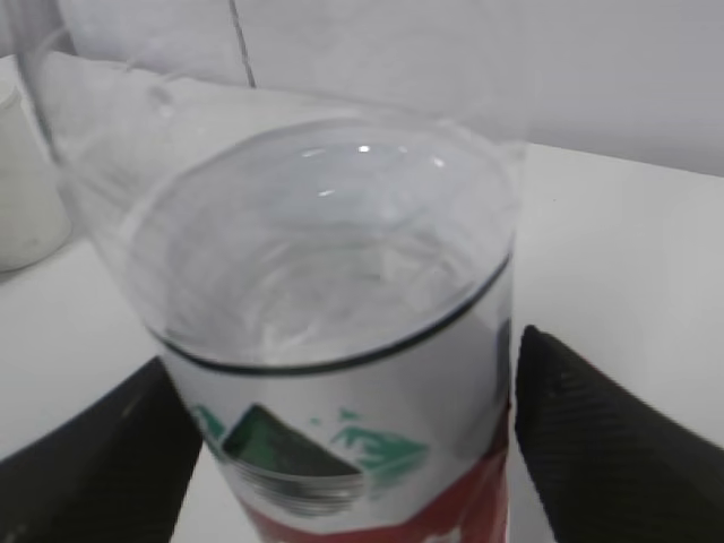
The estimated depth of pixel (33, 380) from the camera is 24.5 cm.
Pixel (1, 311) appears at a camera distance of 28.7 cm.
The distance from the camera to pixel (66, 205) comes out to 36.9 cm.
In this image, the depth of pixel (295, 18) is roughly 42.4 cm.
Out of pixel (161, 391) and pixel (585, 170), the one further from the camera is pixel (585, 170).
